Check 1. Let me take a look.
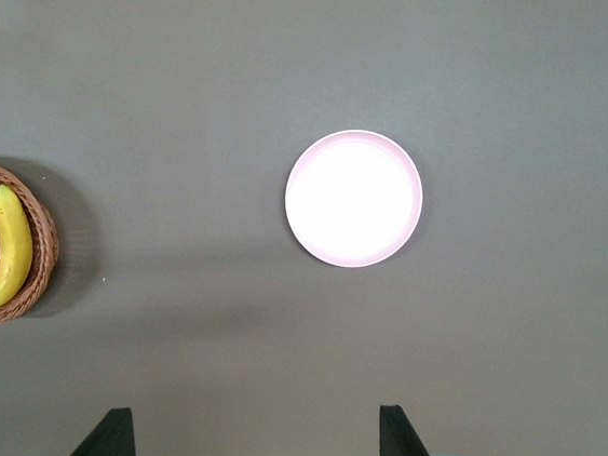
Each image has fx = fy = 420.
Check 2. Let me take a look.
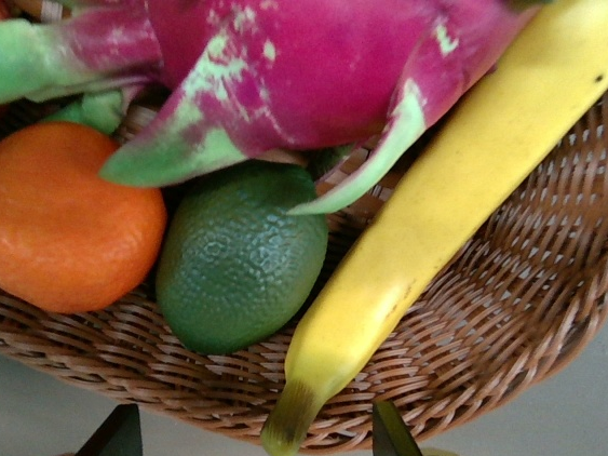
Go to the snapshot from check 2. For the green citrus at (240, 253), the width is 6.2 cm.
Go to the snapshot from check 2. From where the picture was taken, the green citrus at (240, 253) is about 14.9 cm away.
